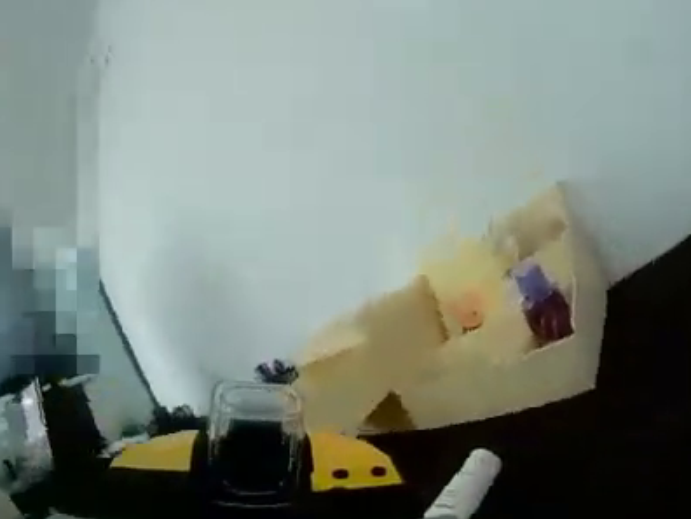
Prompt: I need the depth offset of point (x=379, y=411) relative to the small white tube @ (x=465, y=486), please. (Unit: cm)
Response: about 21.9 centimeters

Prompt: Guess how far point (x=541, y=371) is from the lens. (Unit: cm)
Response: about 27.1 centimeters

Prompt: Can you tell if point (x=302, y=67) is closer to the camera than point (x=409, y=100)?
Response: no

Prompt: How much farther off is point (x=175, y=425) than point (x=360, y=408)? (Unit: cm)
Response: about 98.8 centimeters

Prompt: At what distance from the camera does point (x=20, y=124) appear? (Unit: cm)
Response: about 117.5 centimeters

